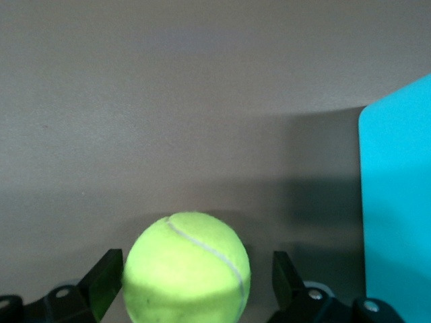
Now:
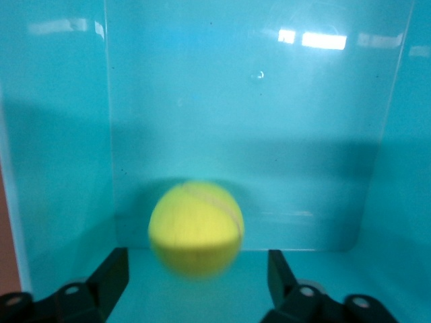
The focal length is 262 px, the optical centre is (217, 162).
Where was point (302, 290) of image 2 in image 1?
on the gripper
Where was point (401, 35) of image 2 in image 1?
out of view
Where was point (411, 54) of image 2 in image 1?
out of view
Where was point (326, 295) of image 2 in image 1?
on the gripper
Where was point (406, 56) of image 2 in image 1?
out of view
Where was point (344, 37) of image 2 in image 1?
out of view
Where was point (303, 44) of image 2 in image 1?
out of view
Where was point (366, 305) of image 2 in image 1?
on the gripper
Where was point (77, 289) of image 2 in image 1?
on the gripper
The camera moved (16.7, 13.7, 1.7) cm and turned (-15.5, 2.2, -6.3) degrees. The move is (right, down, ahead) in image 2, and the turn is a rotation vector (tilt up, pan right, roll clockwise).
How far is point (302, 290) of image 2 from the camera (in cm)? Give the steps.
Match in image 1: it moves with the camera, so can't triangulate
Depth ≈ 10.8 cm
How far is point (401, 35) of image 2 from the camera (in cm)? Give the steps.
Match in image 1: out of view, so can't triangulate
Depth ≈ 19.5 cm
